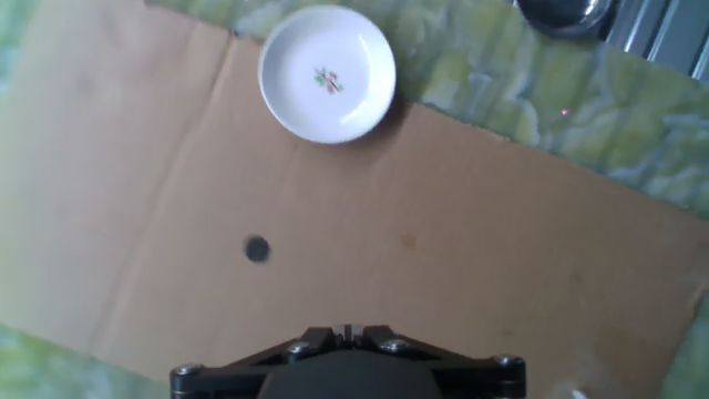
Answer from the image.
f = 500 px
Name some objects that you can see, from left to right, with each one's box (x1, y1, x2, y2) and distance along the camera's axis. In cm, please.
brown cardboard sheet: [0, 0, 709, 398], 39.5 cm
white plate: [259, 6, 395, 144], 37.8 cm

